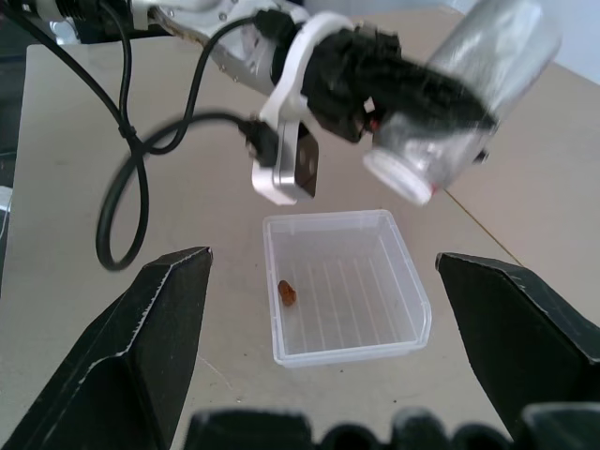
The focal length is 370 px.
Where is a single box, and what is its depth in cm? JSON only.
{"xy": [346, 286], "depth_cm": 29.0}
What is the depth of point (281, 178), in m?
0.20
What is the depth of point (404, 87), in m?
0.18
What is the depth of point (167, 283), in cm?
7.3
